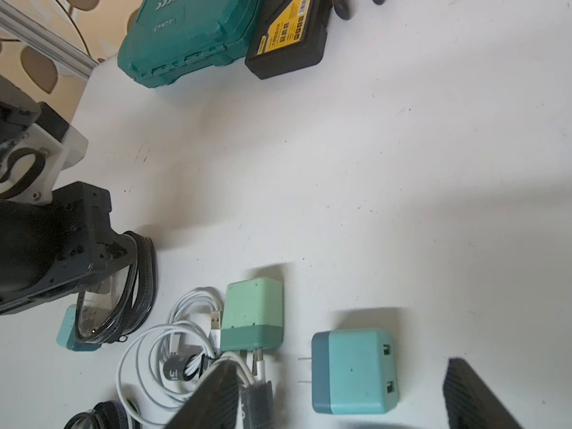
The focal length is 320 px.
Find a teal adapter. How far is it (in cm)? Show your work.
Position in the image: (353, 355)
Endpoints: (312, 373), (395, 370)
Apparent span = sqrt((395 - 312)^2 + (373 - 370)^2) = 83 px
Real span: about 5.0 cm
Distance = focal length * real span / apparent span = 320 * 5.0 / 83 = 19.3 cm
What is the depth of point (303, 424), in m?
0.21
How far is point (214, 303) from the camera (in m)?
0.28
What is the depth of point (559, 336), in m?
0.16
